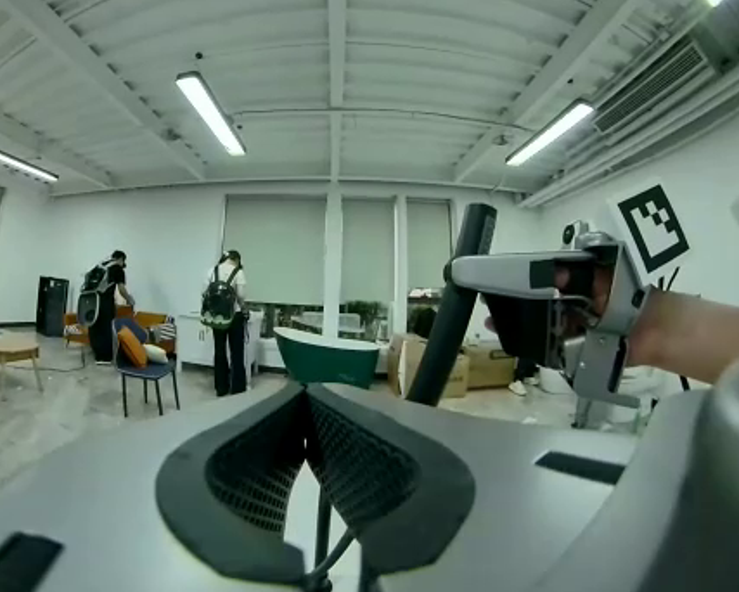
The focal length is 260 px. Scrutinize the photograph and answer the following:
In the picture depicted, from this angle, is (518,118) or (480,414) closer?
(518,118)

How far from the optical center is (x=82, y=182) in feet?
7.883

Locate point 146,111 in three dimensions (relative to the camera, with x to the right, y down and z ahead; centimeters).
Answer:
(-199.5, -171.5, 147.3)

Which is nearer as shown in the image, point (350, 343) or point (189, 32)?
point (189, 32)

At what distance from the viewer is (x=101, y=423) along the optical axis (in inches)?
48.87

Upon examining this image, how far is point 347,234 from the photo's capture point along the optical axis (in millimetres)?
3614

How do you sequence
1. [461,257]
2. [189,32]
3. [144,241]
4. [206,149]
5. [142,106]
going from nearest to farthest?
[461,257] → [189,32] → [142,106] → [206,149] → [144,241]

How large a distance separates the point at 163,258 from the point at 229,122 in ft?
8.307

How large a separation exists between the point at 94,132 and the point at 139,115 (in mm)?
1110

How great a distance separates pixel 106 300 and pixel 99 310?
0.509 ft

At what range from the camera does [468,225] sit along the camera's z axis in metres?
0.214

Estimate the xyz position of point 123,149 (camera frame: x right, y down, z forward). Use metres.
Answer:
(-3.068, -1.854, 2.056)

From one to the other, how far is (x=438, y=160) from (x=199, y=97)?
9.493 feet

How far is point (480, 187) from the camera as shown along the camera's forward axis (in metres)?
3.819

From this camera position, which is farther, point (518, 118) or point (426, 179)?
point (426, 179)

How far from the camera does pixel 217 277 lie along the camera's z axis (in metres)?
2.200

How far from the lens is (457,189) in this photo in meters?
3.760

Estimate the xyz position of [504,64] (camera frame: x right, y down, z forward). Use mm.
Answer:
(1174, -1709, 1559)

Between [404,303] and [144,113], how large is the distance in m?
3.747

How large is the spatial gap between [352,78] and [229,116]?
1.139 m

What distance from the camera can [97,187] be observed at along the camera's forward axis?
8.659ft

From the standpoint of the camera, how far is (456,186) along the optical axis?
147.77 inches

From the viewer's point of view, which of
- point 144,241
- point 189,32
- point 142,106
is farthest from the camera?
point 144,241
